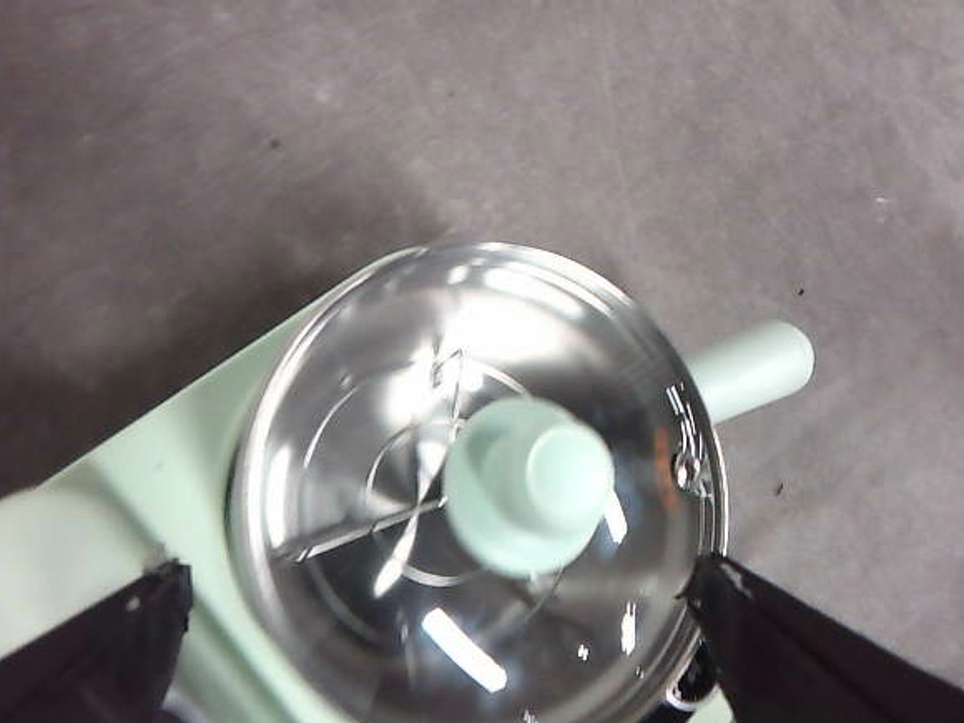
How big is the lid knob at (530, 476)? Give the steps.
Physical span: about 4.8 cm
Edges: (474, 558), (574, 415)
Span in the image = sqrt((574 - 474)^2 + (558 - 415)^2) = 174 px
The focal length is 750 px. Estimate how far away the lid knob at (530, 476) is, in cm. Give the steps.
Depth = focal length * physical span / span in the image = 750 * 4.8 / 174 = 20.7 cm
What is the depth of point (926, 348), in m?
0.49
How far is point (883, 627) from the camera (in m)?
0.44
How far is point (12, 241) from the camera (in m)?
0.34
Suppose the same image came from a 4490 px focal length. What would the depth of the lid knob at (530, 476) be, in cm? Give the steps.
Depth = focal length * physical span / span in the image = 4490 * 4.8 / 174 = 123.9 cm
